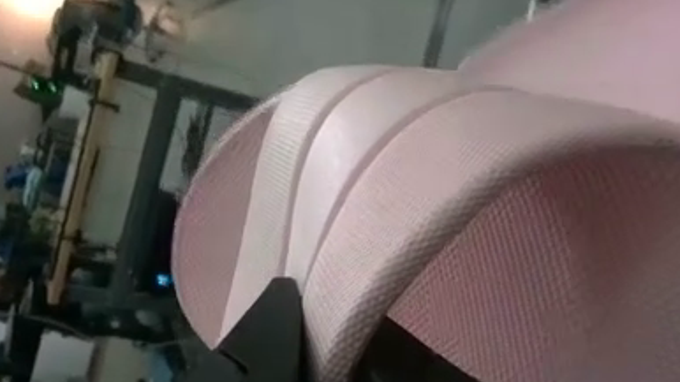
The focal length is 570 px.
From the camera's viewpoint, the closer of the surface at <391, 16> and the surface at <59, 229> is the surface at <391, 16>.
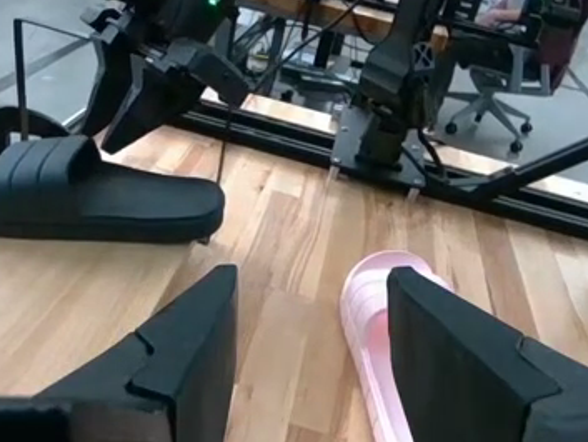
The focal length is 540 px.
From the camera's viewpoint, the closer of the surface at <124, 155> and the surface at <57, 34> is the surface at <124, 155>.
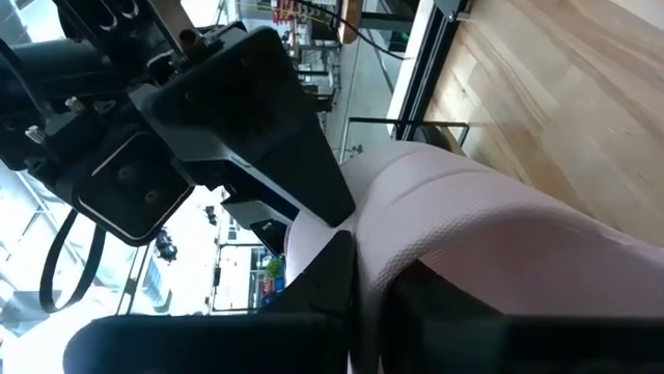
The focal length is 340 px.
From the camera's viewpoint, the closer of the surface at <198, 240> and the surface at <24, 234> is the surface at <24, 234>.
